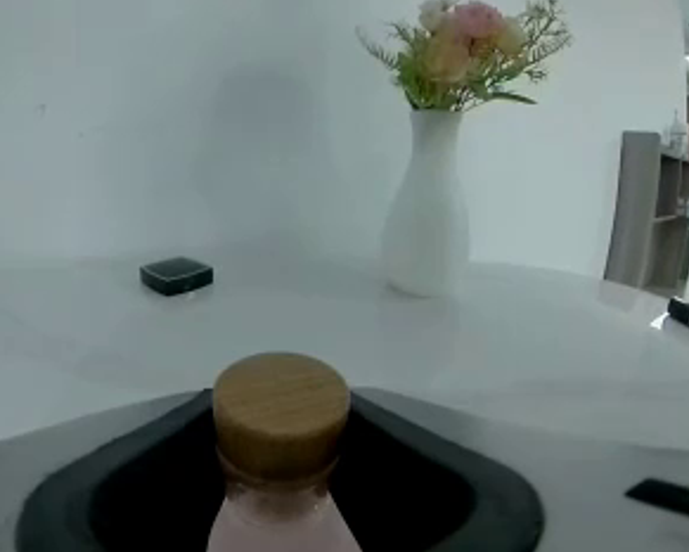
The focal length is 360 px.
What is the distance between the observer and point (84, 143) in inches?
14.27

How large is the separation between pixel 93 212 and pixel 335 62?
0.424 m

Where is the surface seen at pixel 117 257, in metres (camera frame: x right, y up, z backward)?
(-0.311, 0.019, -0.431)

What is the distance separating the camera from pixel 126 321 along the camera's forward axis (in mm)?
291

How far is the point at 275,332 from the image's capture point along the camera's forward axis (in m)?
0.308

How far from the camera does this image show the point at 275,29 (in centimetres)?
43.6

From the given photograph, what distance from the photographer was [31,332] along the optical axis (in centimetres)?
24.1

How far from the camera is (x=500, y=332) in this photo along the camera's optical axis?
1.113ft

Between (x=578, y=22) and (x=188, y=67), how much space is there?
3.360 feet

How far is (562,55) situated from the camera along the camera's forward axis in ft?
2.504

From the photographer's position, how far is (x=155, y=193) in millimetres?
431

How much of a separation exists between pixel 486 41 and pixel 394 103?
11.96 inches

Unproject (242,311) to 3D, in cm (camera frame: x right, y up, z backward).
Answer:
(-9.7, -3.6, -33.9)

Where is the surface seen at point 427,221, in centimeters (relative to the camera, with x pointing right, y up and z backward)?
(8.8, 5.6, -38.0)

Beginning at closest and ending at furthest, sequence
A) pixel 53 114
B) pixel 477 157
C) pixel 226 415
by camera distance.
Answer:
pixel 226 415
pixel 53 114
pixel 477 157

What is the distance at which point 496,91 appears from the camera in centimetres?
32.7

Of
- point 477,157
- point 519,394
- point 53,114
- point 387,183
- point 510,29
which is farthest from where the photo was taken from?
point 477,157

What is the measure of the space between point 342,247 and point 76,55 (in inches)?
19.40

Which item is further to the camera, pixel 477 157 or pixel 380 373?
pixel 477 157

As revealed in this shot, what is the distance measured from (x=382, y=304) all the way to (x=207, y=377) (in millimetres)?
202

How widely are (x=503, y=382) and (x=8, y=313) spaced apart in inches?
17.29

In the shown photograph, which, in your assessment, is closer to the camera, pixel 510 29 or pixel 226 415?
pixel 226 415

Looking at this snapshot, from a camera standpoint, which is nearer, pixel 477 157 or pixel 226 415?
pixel 226 415
